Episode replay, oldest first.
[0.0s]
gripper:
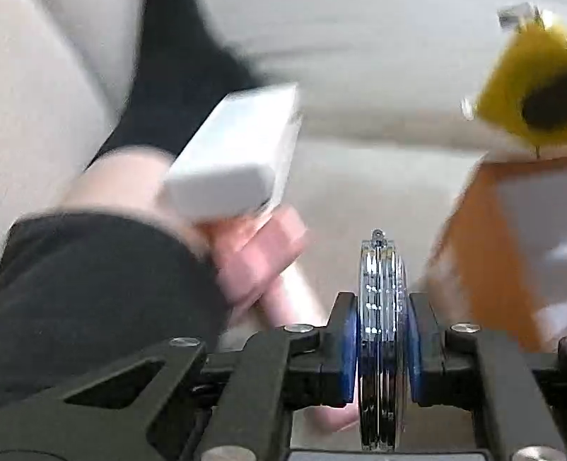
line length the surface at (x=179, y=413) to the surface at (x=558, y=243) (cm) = 31.2
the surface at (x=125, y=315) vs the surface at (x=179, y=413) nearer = surface at (x=179, y=413)
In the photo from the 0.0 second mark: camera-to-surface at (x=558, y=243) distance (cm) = 32.0
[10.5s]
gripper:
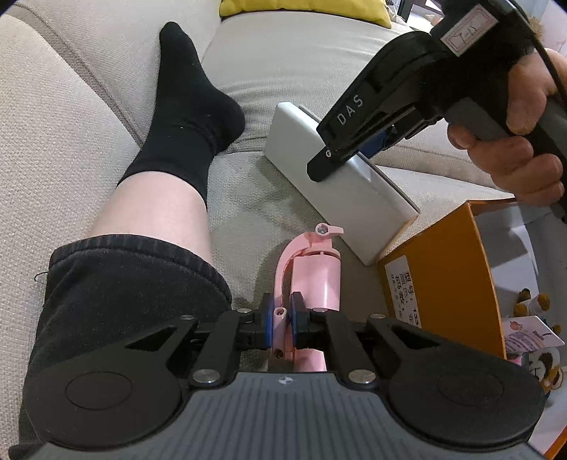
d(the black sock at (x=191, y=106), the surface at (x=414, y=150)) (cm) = 26.3
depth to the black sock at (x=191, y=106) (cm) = 23.5
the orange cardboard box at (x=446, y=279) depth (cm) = 12.2
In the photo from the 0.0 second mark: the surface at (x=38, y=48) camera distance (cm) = 28.8
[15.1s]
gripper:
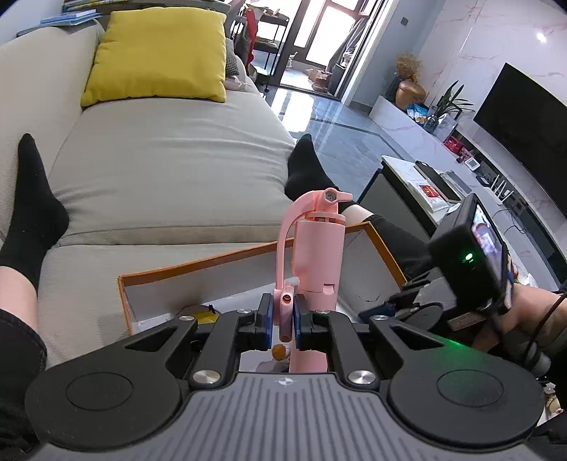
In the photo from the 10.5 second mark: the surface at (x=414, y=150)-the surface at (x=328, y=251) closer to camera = surface at (x=328, y=251)
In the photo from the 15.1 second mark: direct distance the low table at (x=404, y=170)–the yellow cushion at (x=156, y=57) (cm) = 86.6
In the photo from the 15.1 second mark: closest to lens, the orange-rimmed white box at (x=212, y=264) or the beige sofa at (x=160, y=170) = orange-rimmed white box
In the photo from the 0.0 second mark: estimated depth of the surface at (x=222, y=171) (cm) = 28.5
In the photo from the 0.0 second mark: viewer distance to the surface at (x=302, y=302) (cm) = 30.3
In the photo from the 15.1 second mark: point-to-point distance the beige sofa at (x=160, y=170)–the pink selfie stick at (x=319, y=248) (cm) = 36.6
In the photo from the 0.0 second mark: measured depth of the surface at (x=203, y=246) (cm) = 28.7
